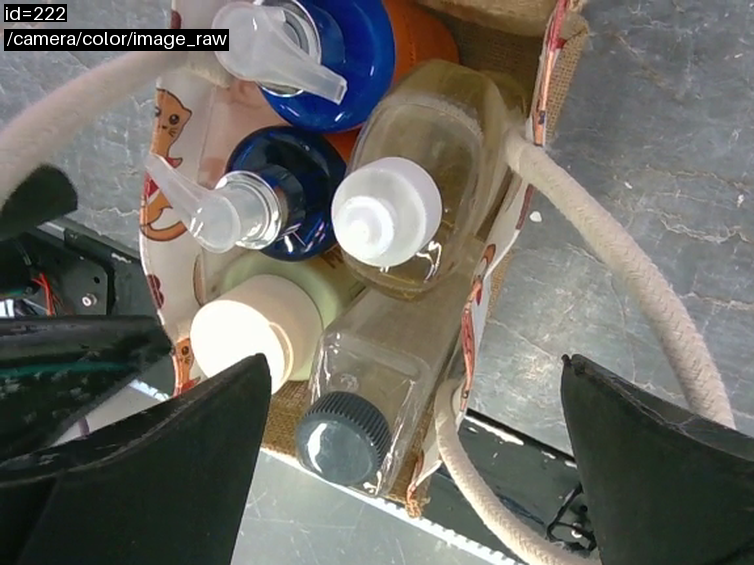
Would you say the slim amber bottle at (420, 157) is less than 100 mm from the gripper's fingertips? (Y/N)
Y.
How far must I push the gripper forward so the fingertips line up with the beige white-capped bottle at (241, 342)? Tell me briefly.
45 mm forward.
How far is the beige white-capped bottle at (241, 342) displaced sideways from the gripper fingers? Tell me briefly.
Should be 72 mm left.
